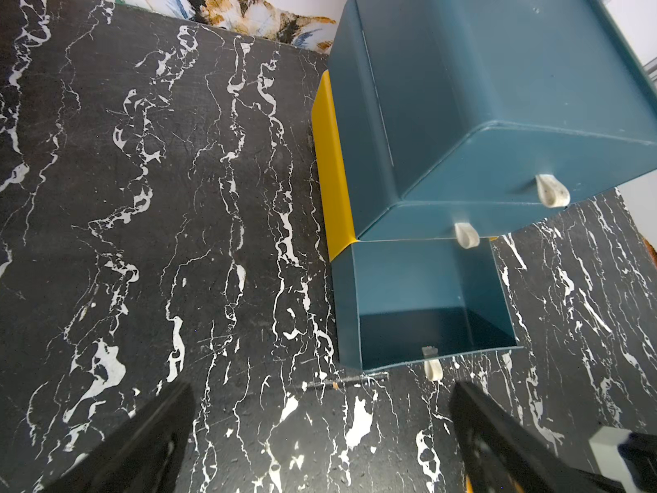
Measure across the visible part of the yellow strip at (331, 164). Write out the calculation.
True size ≈ 19.6 cm
Edges: (320, 81), (343, 250)
Apparent size = sqrt((343 - 320)^2 + (250 - 81)^2) = 171 px
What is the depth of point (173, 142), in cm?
31.6
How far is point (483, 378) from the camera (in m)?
0.34
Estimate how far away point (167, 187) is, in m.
0.30
